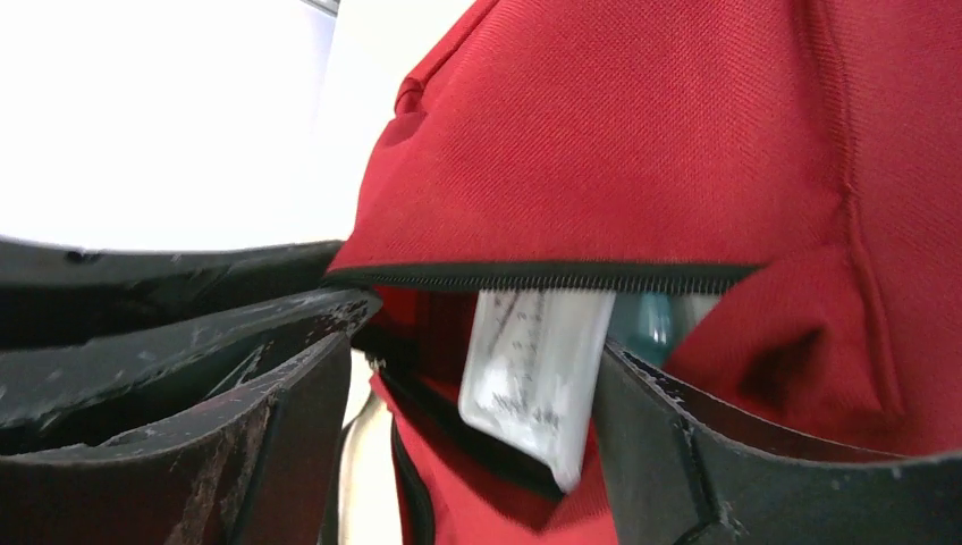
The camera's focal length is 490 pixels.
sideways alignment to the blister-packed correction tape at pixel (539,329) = right 2.1 cm
